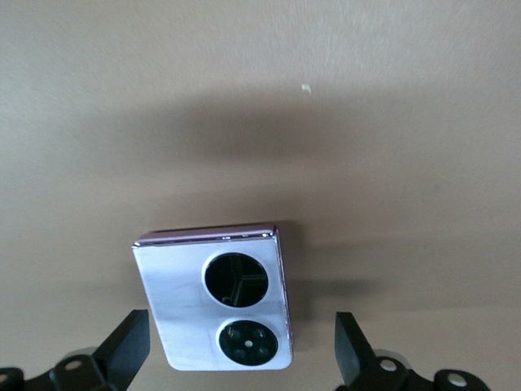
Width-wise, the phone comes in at 0.070 m.
